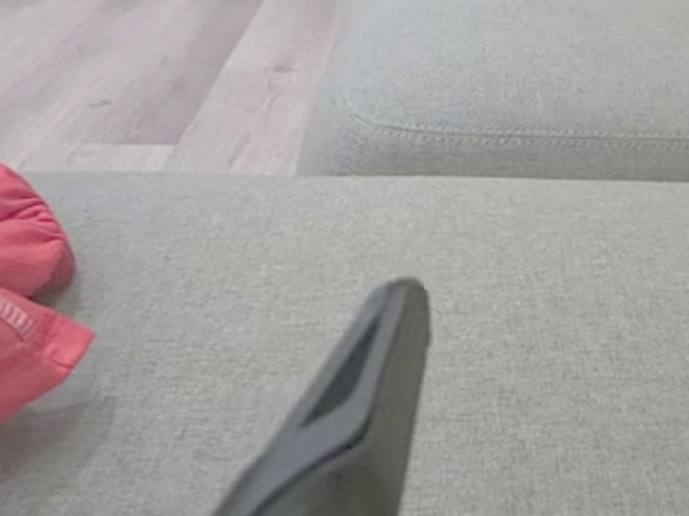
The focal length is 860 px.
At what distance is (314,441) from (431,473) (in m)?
0.205

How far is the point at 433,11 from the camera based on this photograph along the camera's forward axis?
0.768m

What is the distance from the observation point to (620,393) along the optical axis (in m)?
0.302

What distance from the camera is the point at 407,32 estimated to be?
734 mm

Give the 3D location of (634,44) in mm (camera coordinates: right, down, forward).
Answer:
(237, -181, 680)

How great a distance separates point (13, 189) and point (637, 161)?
0.398m

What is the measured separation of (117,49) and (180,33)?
0.133 m

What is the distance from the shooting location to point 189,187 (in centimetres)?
48.0

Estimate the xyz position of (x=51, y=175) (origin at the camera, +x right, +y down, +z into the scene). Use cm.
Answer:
(-15.3, -4.6, 52.1)

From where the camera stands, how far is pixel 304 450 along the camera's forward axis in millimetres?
84

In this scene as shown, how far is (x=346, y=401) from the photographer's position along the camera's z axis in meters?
0.089

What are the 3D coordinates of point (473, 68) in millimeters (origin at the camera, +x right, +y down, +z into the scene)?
(98, -148, 662)

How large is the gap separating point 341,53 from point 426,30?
0.080m

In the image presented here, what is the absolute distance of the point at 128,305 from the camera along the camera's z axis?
0.380 metres

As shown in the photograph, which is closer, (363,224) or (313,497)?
(313,497)

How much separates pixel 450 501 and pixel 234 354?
0.359 feet

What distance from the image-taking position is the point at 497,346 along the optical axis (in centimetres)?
33.2

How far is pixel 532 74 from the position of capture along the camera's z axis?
2.142 ft

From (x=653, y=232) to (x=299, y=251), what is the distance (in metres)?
0.170
